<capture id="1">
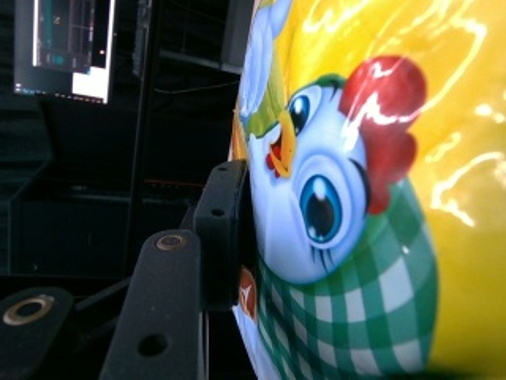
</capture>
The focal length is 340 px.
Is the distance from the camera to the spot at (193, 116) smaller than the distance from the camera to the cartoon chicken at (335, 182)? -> no
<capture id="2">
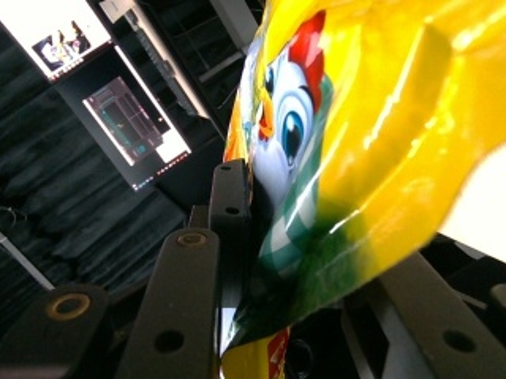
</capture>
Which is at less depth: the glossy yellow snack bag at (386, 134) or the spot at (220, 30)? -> Looks like the glossy yellow snack bag at (386, 134).
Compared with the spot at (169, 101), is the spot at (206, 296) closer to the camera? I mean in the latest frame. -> yes
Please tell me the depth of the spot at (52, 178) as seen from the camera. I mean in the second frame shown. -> Estimated at 2.07 m.
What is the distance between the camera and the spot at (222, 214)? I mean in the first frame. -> It's roughly 0.09 m from the lens.
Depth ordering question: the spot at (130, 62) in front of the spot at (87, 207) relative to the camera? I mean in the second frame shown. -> yes
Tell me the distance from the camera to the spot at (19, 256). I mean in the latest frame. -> 2.12 m, roughly.
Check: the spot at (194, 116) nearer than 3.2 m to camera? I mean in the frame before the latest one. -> yes
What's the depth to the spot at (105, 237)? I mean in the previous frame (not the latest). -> Its depth is about 1.62 m.
